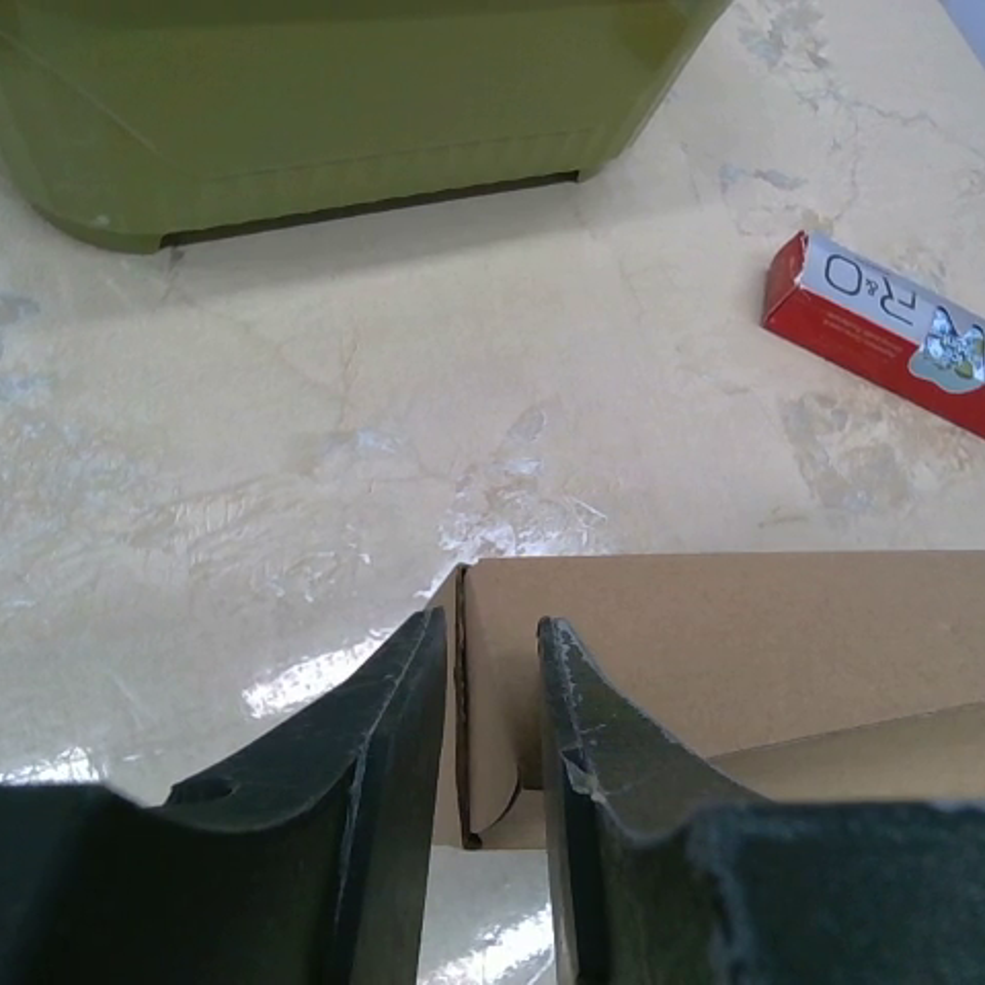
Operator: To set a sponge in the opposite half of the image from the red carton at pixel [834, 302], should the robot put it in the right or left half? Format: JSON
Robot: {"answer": "left"}
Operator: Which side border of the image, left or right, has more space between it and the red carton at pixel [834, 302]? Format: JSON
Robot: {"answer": "left"}
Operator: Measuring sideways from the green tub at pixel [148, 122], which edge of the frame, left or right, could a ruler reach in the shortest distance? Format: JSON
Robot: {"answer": "left"}
